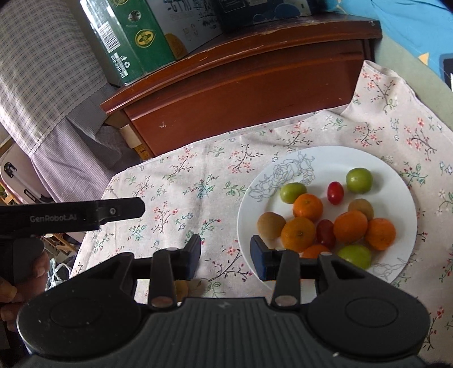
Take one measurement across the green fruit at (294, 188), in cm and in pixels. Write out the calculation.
Actual size ≈ 3.0 cm
Edges: (281, 199), (302, 183)
Size in the image = √((302 - 281)² + (199 - 183)²) = 26 px
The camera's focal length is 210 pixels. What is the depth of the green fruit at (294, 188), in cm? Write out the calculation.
Distance = focal length · actual size / size in the image = 210 · 3.0 / 26 = 24.2 cm
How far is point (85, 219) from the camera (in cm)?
11.3
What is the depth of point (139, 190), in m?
0.388
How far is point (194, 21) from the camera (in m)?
0.314
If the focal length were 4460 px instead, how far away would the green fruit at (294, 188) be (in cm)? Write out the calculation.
Distance = focal length · actual size / size in the image = 4460 · 3.0 / 26 = 514.6 cm
